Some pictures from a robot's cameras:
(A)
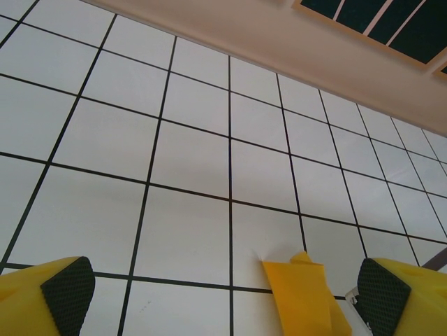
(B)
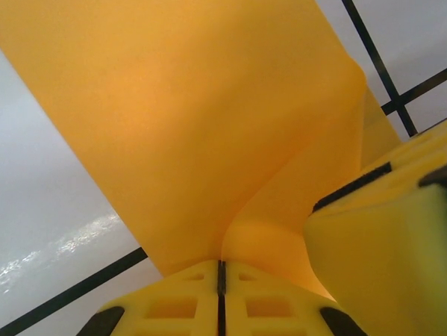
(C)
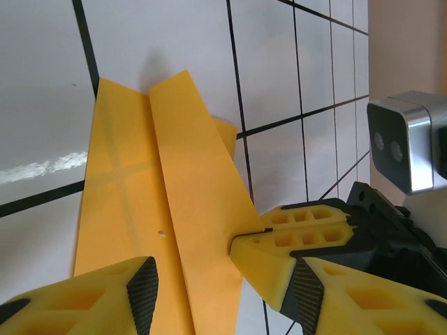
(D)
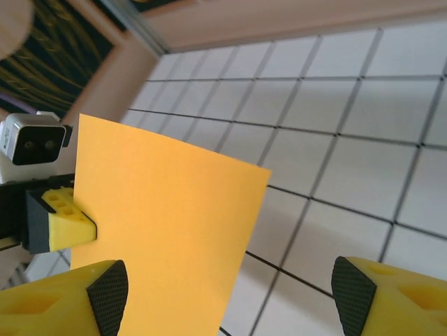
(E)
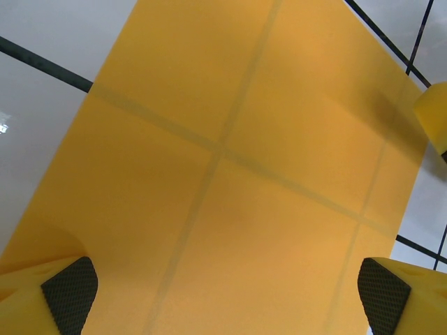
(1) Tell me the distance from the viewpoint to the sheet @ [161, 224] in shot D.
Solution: About 183 mm.
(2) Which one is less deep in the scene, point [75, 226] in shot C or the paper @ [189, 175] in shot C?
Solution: That's point [75, 226] in shot C.
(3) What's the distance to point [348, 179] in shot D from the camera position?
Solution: It's about 349 mm away.
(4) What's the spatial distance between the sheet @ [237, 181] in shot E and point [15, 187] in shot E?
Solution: I'd say 78 mm.
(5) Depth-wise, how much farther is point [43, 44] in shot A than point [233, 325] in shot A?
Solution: Something like 94 mm.
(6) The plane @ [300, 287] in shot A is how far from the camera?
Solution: Maybe 284 mm.
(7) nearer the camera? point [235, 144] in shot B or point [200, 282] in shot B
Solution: Pretty sure it's point [200, 282] in shot B.
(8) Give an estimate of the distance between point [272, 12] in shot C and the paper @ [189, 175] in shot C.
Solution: Straight line: 160 mm.
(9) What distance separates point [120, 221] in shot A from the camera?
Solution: Maybe 272 mm.
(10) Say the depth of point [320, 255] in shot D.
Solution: Approximately 325 mm.
